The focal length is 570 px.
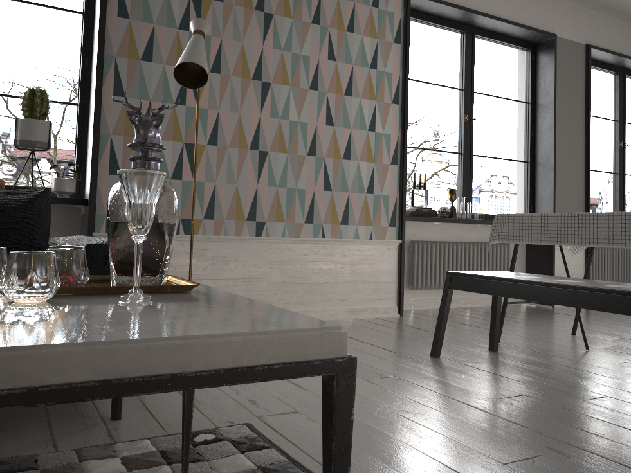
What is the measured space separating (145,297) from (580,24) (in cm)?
587

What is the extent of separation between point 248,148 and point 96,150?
0.99 metres

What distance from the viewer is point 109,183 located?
345cm

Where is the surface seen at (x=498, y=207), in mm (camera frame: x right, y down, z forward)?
(15560, -2438, 48113)

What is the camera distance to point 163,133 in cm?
360

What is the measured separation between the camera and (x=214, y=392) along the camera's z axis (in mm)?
2272

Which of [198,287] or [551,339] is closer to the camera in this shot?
[198,287]

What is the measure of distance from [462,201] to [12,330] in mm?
4555

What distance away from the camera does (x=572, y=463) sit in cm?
168

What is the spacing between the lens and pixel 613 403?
7.52 ft

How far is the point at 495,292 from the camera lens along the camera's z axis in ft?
8.88

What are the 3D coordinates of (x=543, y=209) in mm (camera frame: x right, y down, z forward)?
(2193, -258, 5457)

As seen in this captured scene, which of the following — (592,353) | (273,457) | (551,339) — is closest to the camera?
(273,457)

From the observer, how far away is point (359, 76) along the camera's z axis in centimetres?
431

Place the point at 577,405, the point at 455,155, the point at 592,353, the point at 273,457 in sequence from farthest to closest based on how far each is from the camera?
the point at 455,155, the point at 592,353, the point at 577,405, the point at 273,457

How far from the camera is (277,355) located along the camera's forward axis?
2.48ft

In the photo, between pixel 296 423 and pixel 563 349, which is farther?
pixel 563 349

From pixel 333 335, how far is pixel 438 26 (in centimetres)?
476

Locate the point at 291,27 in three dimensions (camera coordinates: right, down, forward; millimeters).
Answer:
(-176, -1504, 4017)

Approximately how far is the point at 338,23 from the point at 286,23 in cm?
44

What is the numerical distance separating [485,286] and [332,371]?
214 cm

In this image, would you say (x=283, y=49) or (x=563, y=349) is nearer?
(x=563, y=349)

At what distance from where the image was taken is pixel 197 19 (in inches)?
111
